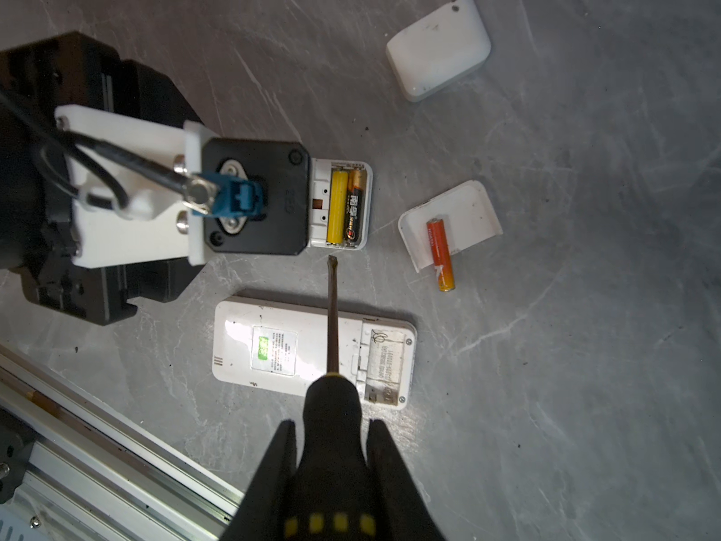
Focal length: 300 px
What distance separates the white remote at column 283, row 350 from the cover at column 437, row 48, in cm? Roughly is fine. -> Approximately 20 centimetres
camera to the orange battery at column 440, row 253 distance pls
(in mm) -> Approximately 195 millimetres
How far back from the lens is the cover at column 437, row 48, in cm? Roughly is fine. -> Approximately 18 centimetres
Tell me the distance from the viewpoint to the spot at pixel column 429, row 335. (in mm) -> Approximately 212 millimetres
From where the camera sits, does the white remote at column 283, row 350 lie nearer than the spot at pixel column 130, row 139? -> No
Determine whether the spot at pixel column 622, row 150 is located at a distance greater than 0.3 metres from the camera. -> No
